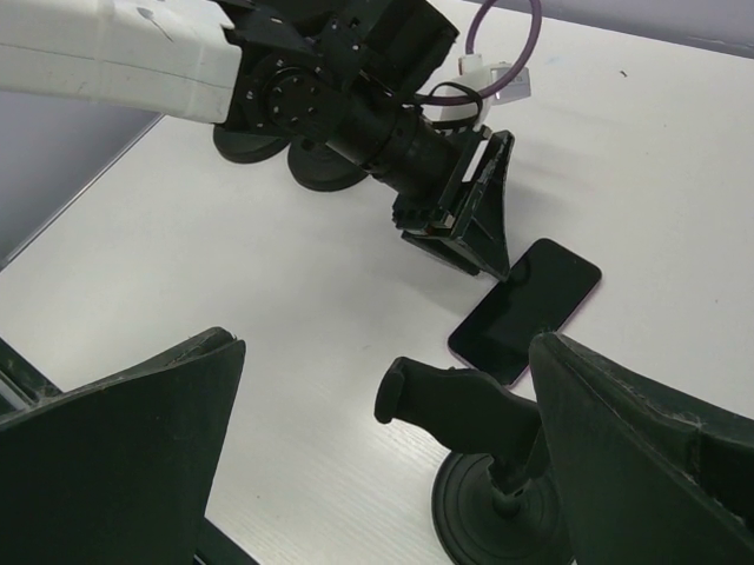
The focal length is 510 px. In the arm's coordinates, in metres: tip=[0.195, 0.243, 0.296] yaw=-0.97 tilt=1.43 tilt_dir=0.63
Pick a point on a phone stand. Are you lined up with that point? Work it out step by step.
Phone stand: at (489, 414)
Where the gripper would land if it went straight down: (424, 423)
Error right in the picture ≈ 0.028 m
Error up in the picture ≈ 0.002 m
Picture right, in the arm's axes = (cos(yaw), sin(yaw)) = (cos(-0.97), sin(-0.97)) = (0.565, -0.825)
Picture up, in the arm's axes = (-sin(yaw), cos(yaw)) = (0.825, 0.565)
Move = error right · picture right + error up · picture up = 0.028 · (0.565, -0.825) + 0.002 · (0.825, 0.565) = (0.017, -0.022) m
Goal = tip + move = (0.195, 0.243) + (0.017, -0.022) = (0.212, 0.221) m
Length of the move = √(0.017² + (-0.022)²) = 0.028 m
Lined up (within 0.02 m)? 0.028 ≥ 0.02, so no
